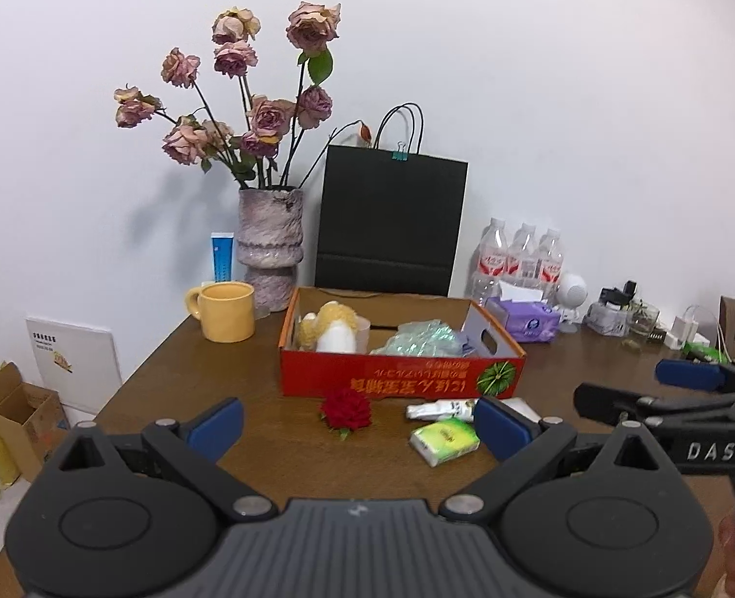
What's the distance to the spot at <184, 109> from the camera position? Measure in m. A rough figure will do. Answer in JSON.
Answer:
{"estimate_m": 0.65}
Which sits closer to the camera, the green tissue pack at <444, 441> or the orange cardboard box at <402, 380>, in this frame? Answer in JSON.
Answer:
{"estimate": "green tissue pack"}
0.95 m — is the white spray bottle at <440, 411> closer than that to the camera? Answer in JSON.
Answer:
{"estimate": true}
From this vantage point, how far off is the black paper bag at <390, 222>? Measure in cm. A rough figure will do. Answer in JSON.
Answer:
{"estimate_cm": 64}
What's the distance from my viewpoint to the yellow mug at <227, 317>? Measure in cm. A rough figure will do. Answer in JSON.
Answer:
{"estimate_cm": 55}
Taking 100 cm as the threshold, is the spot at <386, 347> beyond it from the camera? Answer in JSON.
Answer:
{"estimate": false}
